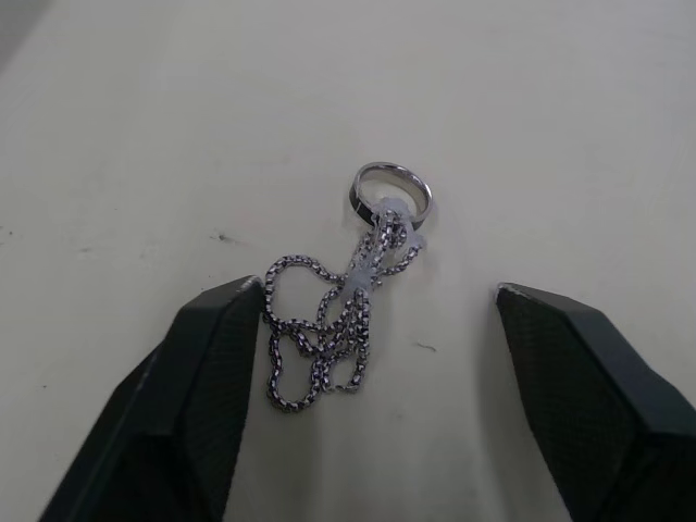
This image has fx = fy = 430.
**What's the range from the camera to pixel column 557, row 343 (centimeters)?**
Roughly 7.7 centimeters

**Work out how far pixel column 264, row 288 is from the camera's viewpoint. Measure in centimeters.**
Roughly 10.1 centimeters

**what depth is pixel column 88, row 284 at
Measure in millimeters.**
Roughly 102 millimeters

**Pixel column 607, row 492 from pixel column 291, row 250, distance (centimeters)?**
Roughly 8.0 centimeters

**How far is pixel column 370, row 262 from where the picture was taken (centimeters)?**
Roughly 10.3 centimeters

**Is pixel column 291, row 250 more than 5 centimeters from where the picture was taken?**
Yep

